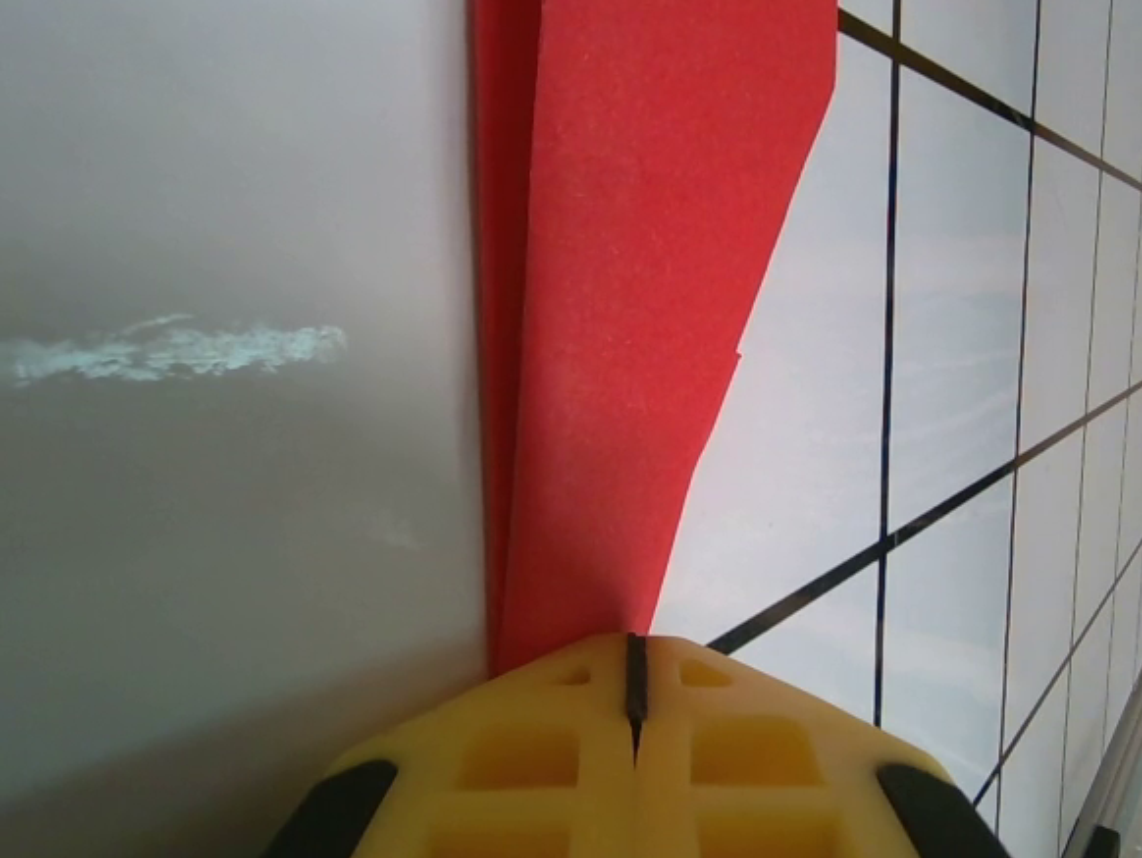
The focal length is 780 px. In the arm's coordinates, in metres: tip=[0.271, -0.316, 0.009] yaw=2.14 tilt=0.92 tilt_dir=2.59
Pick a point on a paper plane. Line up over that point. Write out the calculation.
Paper plane: pixel (648, 213)
Spot straight below the gripper: (597, 660)
Gap right in the picture: about 0.007 m
Gap up in the picture: about 0.056 m
Picture right, in the arm's axes = (cos(yaw), sin(yaw)) = (cos(2.14), sin(2.14)) = (-0.539, 0.842)
Picture up, in the arm's axes = (-sin(yaw), cos(yaw)) = (-0.842, -0.539)
Move = gap right * picture right + gap up * picture up = 0.007 * (-0.539, 0.842) + 0.056 * (-0.842, -0.539) = (-0.051, -0.024) m
New position = tip + move = (0.271, -0.316) + (-0.051, -0.024) = (0.220, -0.340) m
Length of the move = sqrt((-0.051)^2 + (-0.024)^2) = 0.056 m
Lined up before moving (within 0.02 m)? 0.056 >= 0.02, so no
